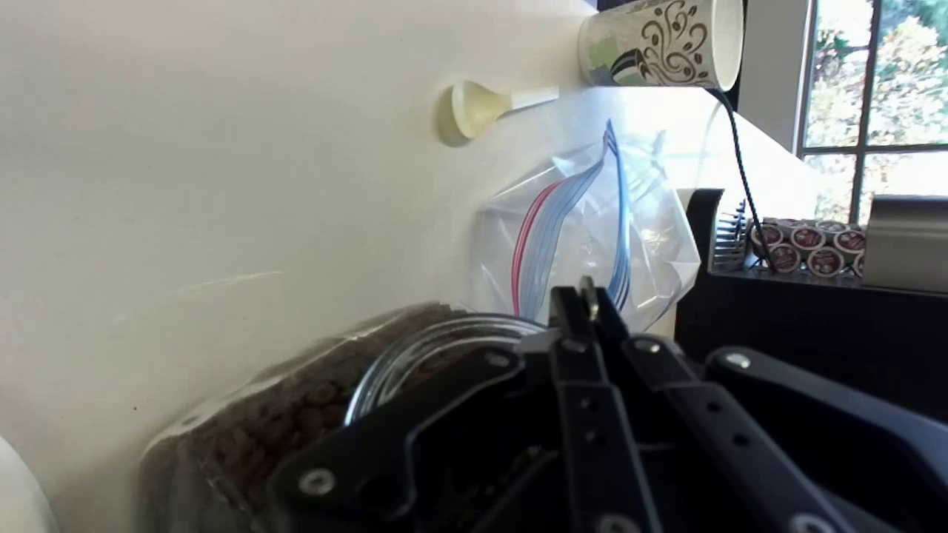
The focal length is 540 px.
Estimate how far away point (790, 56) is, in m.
3.580
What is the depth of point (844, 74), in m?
3.562
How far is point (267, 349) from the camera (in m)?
0.256
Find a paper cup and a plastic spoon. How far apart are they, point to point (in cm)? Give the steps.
Paper cup: at (660, 41), depth ~ 41.2 cm
Plastic spoon: at (478, 104), depth ~ 35.0 cm
Difference across the image ~ 15.3 cm
Depth difference = 41.2 - 35.0 = 6.2 cm
Total distance = sqrt(difference across the image**2 + depth difference**2) = sqrt(15.3**2 + 6.2**2) = 16.5 cm
